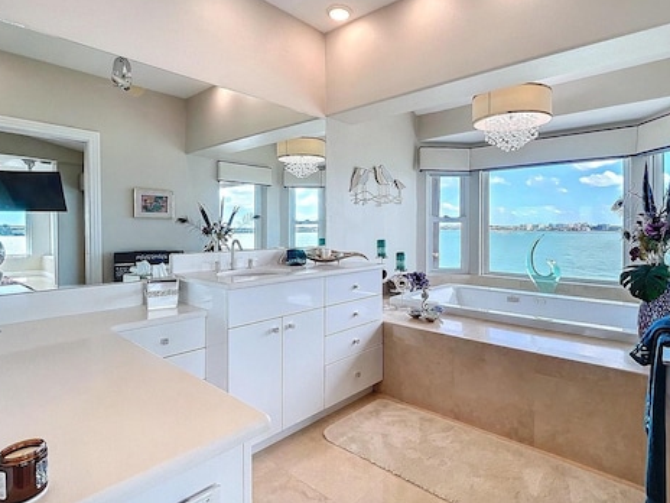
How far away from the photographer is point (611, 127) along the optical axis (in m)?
3.38

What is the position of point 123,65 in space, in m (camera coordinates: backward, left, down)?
(-2.05, 1.10, -0.99)

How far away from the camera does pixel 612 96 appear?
2920 mm

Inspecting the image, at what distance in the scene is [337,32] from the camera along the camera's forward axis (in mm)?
2845

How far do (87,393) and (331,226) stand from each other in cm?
224

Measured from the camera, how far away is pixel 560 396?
2.06 meters

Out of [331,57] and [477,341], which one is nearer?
[477,341]

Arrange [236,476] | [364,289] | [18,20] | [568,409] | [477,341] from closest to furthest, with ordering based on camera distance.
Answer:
[236,476], [18,20], [568,409], [477,341], [364,289]

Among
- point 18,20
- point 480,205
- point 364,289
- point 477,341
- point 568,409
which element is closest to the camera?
point 18,20

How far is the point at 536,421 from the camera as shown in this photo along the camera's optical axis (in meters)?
2.16

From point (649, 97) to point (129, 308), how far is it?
13.1 feet

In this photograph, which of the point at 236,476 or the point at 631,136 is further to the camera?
the point at 631,136

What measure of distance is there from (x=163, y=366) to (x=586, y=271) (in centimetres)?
401

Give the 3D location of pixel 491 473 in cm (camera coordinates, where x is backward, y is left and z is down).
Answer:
(-201, -84, 117)

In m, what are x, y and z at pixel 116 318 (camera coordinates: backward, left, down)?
(-1.94, 1.02, 0.31)

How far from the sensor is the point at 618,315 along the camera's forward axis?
126 inches

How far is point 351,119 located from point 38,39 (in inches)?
77.6

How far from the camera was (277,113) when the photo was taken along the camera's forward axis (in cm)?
273

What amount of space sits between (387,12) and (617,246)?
312cm

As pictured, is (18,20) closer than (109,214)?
Yes

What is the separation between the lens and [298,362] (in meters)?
2.44

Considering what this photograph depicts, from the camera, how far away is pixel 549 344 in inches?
90.3

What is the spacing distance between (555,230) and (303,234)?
9.18 feet
